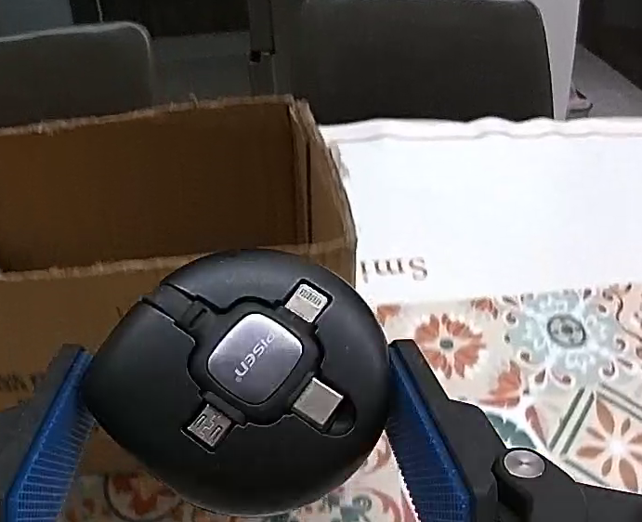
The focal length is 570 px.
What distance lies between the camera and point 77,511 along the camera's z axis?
0.873ft

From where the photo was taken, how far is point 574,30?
1363 mm

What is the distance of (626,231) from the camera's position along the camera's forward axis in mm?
460

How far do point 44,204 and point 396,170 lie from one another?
334 millimetres

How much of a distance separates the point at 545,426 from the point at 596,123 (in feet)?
1.486

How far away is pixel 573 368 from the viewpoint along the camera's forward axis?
346 millimetres

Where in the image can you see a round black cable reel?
[245,393]

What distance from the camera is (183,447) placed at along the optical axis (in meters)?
0.092

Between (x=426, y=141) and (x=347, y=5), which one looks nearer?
(x=426, y=141)

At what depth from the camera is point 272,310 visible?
0.105 metres

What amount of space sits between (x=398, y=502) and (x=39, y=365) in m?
0.189

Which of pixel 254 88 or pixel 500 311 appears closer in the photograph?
pixel 500 311

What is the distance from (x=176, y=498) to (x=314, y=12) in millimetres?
661

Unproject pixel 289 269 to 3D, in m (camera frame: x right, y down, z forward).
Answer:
(-0.006, 0.002, 0.110)

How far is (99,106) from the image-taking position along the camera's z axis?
2.144 feet

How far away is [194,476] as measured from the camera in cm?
9.2

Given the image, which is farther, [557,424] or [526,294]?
[526,294]

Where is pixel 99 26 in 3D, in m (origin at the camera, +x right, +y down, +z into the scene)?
(-0.272, -0.293, 0.634)
